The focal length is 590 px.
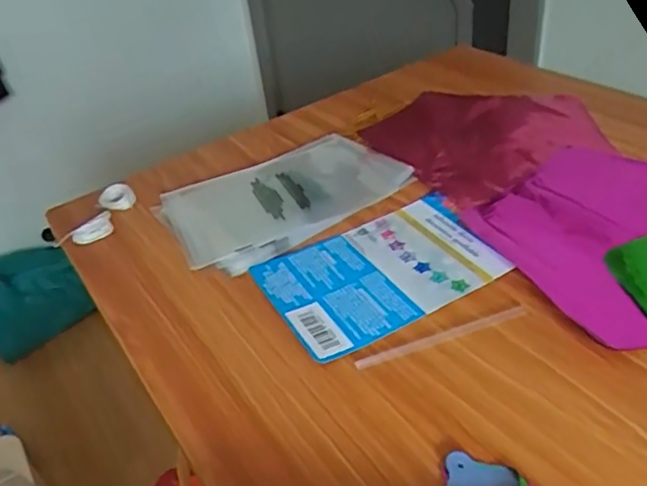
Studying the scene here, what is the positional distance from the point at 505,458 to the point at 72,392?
1.572 meters

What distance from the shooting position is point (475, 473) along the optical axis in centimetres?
29.9

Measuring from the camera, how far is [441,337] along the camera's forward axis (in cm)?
37.7

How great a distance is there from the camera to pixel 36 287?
1581 mm

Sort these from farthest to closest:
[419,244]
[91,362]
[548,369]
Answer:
[91,362] → [419,244] → [548,369]

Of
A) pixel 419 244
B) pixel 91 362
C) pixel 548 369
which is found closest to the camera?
pixel 548 369

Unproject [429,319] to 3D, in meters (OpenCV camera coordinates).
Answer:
(0.071, 0.051, 0.394)

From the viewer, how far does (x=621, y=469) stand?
0.968 feet

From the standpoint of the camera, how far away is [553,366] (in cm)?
34.9

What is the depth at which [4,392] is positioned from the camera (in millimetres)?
1603

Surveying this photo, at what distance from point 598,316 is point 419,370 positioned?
12.5 cm

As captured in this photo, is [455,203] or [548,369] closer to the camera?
[548,369]

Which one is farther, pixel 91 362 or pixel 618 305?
pixel 91 362

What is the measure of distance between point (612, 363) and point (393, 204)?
0.723 ft

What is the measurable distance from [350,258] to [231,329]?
10.9 cm

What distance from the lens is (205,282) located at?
0.447m

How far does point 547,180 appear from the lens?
1.707 ft

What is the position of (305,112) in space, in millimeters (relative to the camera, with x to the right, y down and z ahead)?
(-21, -153, 689)

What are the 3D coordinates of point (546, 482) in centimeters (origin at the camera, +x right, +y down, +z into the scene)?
(11.1, 11.9, 29.3)

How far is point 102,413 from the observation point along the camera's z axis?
164.5cm

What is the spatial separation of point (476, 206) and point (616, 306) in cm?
14.5

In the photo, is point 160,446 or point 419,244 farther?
point 160,446

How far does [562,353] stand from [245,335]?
202 millimetres
